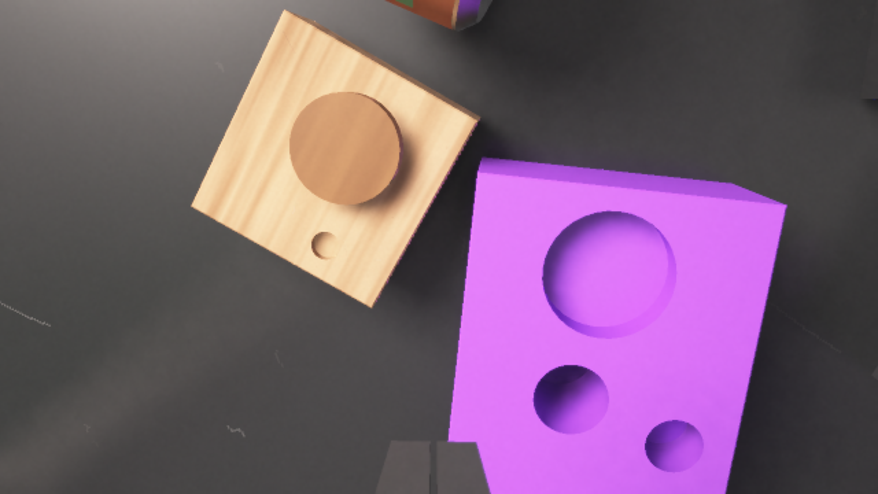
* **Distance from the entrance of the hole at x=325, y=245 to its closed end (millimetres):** 3
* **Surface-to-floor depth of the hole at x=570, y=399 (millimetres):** 35
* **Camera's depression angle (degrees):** 76
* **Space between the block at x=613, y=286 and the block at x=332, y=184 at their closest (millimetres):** 7
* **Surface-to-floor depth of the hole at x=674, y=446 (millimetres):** 17
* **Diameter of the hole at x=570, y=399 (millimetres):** 21
